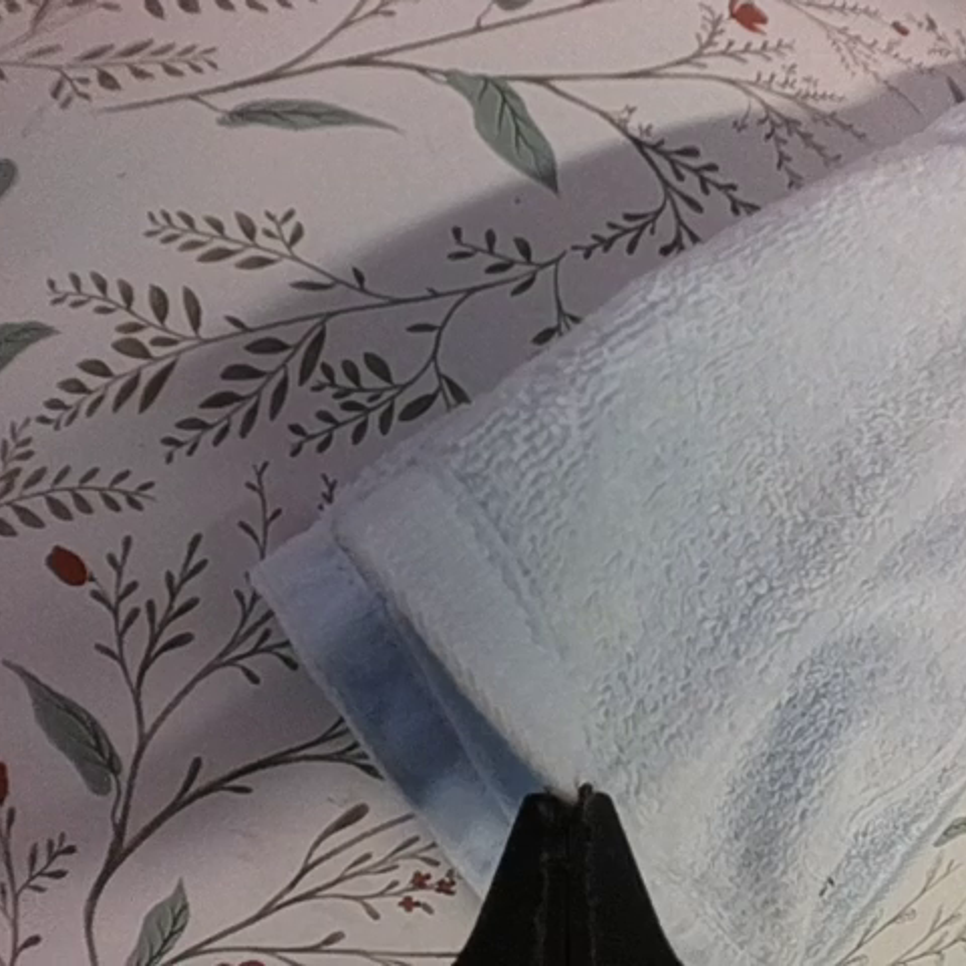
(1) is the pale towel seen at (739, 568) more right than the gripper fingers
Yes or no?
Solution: Yes.
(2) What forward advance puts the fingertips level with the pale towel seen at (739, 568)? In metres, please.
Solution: About 0.057 m, forward only.
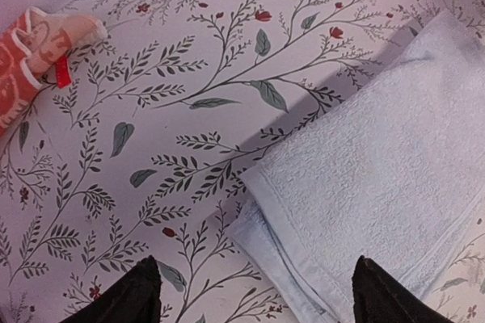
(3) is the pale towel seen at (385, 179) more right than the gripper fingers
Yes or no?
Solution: Yes.
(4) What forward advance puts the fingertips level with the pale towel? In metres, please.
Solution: About 0.096 m, forward only.
